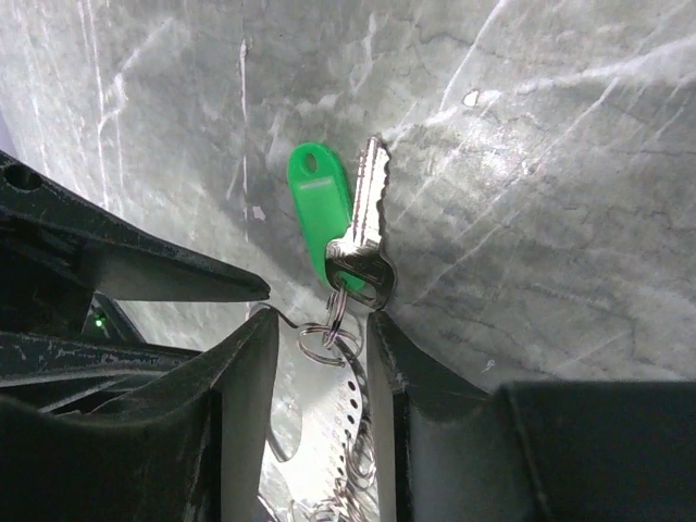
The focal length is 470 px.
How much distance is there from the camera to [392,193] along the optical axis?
0.13 meters

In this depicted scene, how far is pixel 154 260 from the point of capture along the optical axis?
0.15 meters

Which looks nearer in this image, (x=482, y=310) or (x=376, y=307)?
(x=482, y=310)

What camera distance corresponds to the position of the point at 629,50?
0.246 ft

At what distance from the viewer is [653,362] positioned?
0.302 ft

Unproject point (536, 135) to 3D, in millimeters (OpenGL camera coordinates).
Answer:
(37, 24, -91)

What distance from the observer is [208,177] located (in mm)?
204

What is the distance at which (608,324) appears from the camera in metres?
0.10

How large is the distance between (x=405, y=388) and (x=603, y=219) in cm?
4.9

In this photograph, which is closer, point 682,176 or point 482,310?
point 682,176

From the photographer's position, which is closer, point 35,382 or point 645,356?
point 645,356

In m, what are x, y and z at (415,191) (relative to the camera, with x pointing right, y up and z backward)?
(0.017, 0.017, -0.120)

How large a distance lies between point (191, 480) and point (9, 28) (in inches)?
17.30

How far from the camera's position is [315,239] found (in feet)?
0.50

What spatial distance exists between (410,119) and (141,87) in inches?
6.36

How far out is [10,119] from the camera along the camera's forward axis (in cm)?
51.1

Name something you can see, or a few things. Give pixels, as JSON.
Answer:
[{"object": "small split rings", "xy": [333, 333]}]

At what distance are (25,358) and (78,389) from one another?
1.9cm
